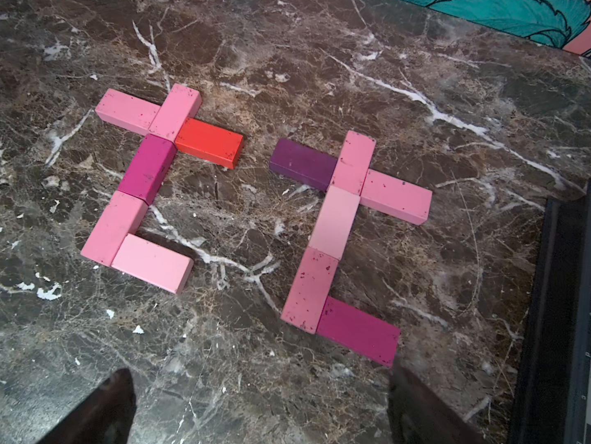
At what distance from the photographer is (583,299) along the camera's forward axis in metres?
0.232

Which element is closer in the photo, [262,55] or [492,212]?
[492,212]

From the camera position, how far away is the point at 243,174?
0.271 meters

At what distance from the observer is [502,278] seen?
273 mm

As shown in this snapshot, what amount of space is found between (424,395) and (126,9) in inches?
17.57

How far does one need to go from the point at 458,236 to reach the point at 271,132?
202 millimetres

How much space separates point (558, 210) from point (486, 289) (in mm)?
106

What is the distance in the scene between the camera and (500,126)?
0.329 meters

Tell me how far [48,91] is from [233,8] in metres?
0.233

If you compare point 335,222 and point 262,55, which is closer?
point 335,222

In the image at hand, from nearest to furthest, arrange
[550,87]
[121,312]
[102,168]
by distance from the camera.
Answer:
[121,312]
[102,168]
[550,87]

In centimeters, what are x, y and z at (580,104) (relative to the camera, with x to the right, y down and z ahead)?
(31.0, -12.2, 35.2)

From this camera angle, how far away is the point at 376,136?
0.305m

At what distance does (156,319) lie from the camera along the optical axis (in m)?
0.220

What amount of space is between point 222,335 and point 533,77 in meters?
0.430

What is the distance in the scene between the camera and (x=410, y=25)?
36.2 centimetres

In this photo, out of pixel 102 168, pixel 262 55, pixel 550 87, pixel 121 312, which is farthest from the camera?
pixel 550 87

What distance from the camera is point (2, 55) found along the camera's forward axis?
0.903ft

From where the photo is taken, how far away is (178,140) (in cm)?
25.7

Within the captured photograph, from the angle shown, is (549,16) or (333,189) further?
(549,16)

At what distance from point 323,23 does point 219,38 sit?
0.422ft

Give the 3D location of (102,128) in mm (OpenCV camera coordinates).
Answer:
(-202, -91, 265)

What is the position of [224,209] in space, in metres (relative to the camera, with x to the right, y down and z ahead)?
(-0.068, -0.011, 0.258)
